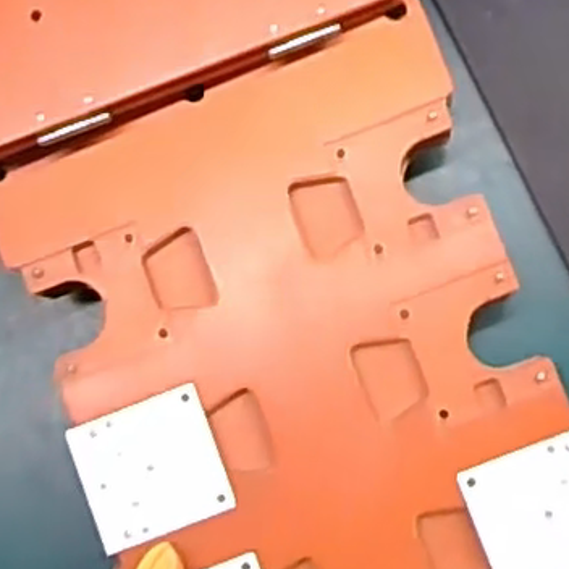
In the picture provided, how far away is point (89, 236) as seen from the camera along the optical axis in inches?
14.97

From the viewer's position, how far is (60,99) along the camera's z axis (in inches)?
14.40

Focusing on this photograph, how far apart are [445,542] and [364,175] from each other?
0.127 meters

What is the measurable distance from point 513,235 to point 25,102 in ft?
0.596

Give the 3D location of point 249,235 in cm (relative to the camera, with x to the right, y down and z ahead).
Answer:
(-1.2, -1.7, 37.4)

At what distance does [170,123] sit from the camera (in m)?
0.381

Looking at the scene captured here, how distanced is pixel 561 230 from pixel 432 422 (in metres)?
0.091

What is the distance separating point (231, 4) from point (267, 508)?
172 millimetres

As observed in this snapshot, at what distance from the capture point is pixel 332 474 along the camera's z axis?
36.3 centimetres

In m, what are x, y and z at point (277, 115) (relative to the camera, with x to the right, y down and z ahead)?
(-0.003, -0.059, 0.377)

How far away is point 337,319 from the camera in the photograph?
36.7cm

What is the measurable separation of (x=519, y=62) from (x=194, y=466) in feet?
0.618

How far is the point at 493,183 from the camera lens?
0.401m

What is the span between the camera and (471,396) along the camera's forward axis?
36.0 centimetres

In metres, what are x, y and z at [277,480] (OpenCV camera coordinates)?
(-0.002, 0.067, 0.364)

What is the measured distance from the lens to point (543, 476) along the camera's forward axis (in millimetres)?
352

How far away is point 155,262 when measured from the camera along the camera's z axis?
0.377 metres

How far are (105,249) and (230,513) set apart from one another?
101 millimetres
